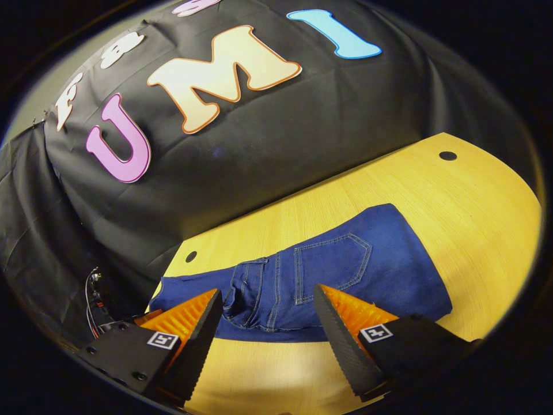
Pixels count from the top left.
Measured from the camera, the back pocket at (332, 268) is 244 millimeters away.
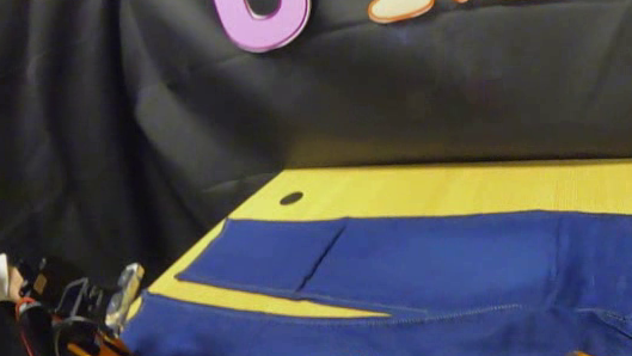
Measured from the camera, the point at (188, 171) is 1087 millimeters away.
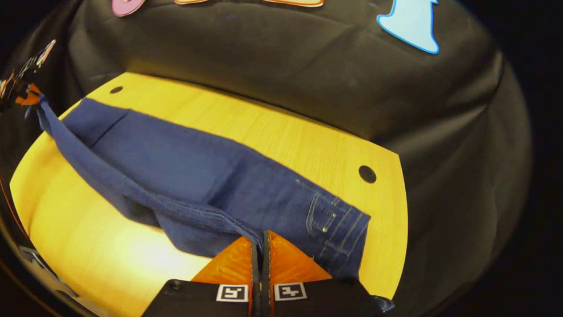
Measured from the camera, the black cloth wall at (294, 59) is 352 millimeters away.
